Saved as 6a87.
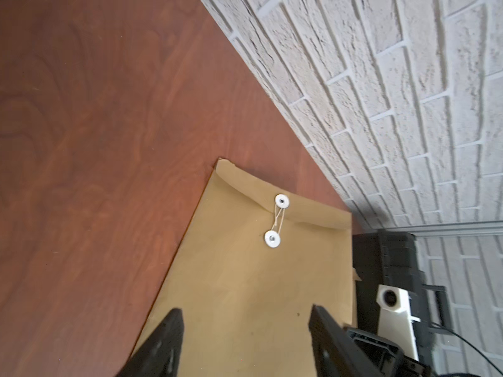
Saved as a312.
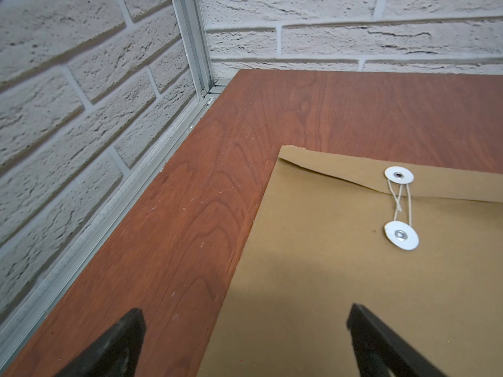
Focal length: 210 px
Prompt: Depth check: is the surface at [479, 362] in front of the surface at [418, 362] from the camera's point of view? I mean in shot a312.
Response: nope

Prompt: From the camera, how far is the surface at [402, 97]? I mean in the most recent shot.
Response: 30.9 centimeters

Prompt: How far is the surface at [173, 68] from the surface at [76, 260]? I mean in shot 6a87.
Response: 25.1 centimeters

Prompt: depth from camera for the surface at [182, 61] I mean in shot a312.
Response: 36.3 centimeters

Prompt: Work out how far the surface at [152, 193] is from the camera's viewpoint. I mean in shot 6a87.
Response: 24.7 centimeters

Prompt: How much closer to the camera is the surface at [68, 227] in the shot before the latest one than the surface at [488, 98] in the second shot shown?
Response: 9.9 centimeters

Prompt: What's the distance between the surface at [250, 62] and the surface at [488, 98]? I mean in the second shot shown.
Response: 36.3 centimeters

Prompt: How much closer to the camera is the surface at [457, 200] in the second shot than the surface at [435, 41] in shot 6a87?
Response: 17.3 centimeters

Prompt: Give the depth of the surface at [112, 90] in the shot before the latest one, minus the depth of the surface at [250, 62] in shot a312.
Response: -18.9 centimeters

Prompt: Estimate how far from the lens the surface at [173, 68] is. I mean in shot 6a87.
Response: 30.2 centimeters

